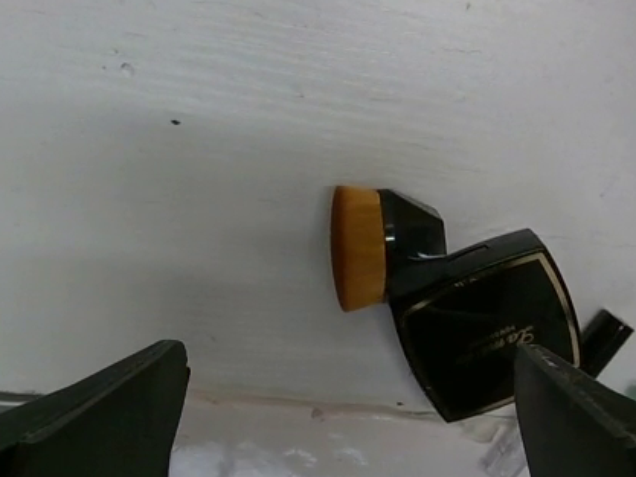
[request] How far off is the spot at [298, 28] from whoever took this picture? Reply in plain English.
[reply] Seen from the camera, the spot at [298, 28] lies at a depth of 195mm.
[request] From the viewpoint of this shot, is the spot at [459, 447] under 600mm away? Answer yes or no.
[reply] Yes.
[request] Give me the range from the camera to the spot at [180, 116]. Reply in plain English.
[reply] In camera coordinates, the spot at [180, 116] has a depth of 205mm.
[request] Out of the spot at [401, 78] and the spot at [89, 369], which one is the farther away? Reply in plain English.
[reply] Depth comparison of the spot at [401, 78] and the spot at [89, 369]: the farther is the spot at [89, 369].
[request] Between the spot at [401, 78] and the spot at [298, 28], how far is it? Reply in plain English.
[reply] From the spot at [298, 28] to the spot at [401, 78] it is 37mm.
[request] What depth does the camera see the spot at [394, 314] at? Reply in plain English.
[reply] The depth of the spot at [394, 314] is 219mm.
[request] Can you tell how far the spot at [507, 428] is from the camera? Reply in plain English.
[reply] The distance between the camera and the spot at [507, 428] comes out to 258mm.
